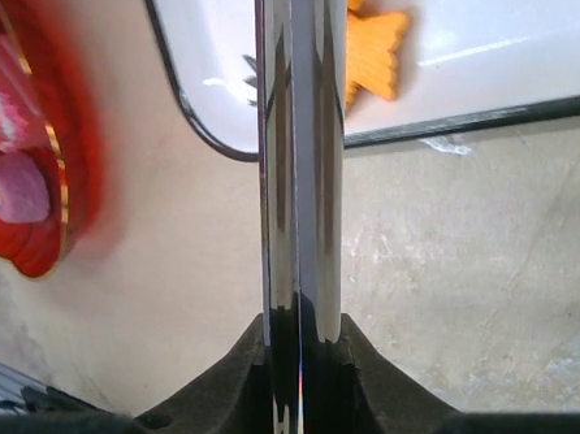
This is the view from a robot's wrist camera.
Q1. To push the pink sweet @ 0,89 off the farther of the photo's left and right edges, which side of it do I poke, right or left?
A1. left

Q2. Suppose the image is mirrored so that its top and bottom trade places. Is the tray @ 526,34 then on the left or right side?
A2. right

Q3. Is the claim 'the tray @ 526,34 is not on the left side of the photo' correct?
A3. yes

